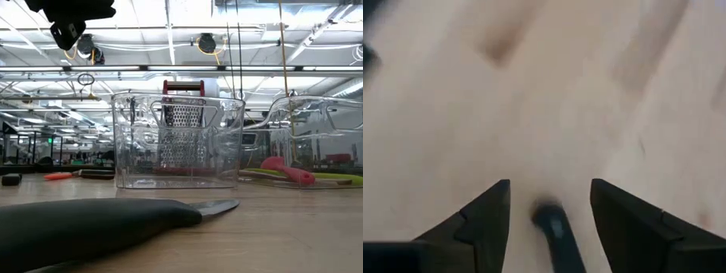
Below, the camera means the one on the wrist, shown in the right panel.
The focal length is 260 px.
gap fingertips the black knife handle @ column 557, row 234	0.055m.
